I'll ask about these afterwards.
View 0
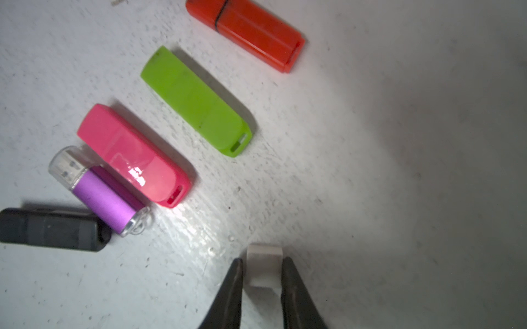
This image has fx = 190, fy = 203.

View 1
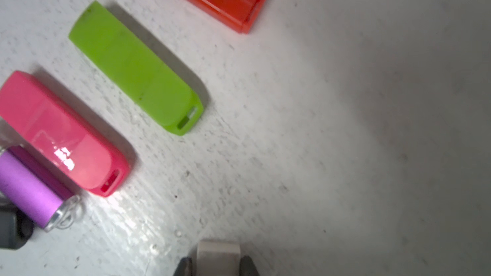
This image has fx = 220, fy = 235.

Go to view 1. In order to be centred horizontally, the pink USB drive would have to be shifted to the right.
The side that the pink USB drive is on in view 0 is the left.
